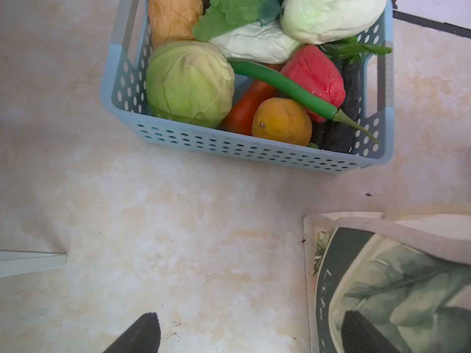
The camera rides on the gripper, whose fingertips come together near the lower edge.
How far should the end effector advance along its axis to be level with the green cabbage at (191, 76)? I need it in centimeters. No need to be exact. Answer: 18 cm
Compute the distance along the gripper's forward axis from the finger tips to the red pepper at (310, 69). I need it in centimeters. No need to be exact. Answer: 23 cm
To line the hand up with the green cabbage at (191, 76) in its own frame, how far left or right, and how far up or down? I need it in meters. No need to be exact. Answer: Left: 0.05 m and up: 0.08 m
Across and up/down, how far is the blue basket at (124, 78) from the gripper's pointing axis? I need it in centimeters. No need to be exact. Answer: Left: 12 cm and up: 8 cm
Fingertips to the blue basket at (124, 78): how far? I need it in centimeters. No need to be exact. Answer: 24 cm
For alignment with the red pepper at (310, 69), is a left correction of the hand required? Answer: No
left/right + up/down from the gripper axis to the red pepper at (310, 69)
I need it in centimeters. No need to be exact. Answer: Right: 7 cm and up: 9 cm
